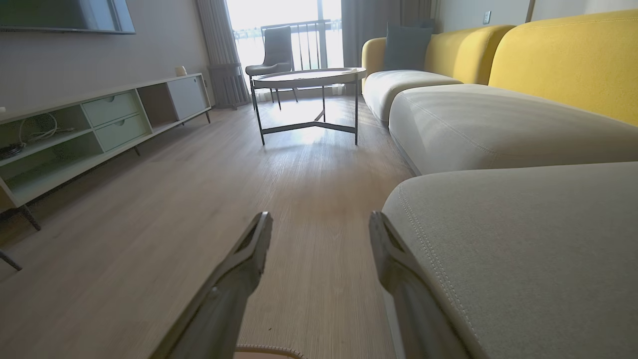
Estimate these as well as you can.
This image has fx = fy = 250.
lens-to-point at column 312, row 60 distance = 12 feet
the point at column 87, row 333 camera depth = 2 feet
the point at column 312, row 60 ↔ the point at column 273, row 134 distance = 7 feet
the point at column 87, row 333 distance from the point at column 145, row 46 = 9 feet
the point at column 145, row 46 distance to camera = 8 feet
the point at column 220, row 162 camera depth = 5 feet
additional distance the point at column 273, row 134 beyond the point at column 286, row 319 = 5 feet
the point at column 220, row 162 to the point at column 286, row 319 straight line = 4 feet
